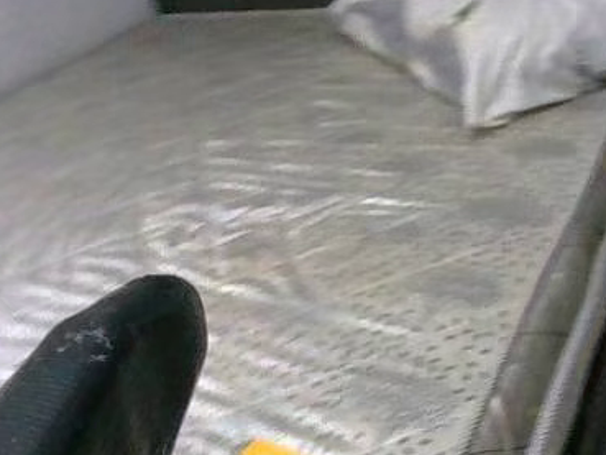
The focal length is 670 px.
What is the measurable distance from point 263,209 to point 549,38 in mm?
460

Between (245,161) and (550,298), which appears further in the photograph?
(245,161)

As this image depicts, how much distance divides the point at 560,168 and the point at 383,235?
24.6 centimetres

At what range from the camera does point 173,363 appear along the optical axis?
9.3 centimetres

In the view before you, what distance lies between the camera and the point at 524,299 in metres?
0.639

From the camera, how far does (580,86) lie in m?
0.956

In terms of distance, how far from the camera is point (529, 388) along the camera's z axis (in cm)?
57.8

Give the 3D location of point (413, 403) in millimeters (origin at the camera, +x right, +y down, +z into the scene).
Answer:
(95, 152, 566)

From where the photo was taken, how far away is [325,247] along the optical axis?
0.793m

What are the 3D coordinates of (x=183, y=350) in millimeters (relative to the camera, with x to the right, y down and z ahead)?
(-17, 18, 98)

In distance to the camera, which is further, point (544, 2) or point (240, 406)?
point (544, 2)

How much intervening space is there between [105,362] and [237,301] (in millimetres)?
677

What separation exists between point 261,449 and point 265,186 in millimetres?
469

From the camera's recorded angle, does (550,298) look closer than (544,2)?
Yes

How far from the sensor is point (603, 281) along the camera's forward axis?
28.71 inches

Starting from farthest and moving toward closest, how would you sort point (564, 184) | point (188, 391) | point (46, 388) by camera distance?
1. point (564, 184)
2. point (188, 391)
3. point (46, 388)

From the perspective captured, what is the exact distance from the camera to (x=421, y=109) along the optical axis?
3.463 ft

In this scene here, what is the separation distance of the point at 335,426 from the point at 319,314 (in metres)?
0.150

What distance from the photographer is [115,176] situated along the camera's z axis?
1099 mm

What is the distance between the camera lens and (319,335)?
66.6 cm

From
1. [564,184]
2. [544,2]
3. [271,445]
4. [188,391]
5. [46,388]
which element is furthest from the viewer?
[544,2]

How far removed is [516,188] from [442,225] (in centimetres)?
11.2

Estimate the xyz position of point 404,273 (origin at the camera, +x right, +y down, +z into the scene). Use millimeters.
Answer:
(110, 50, 718)
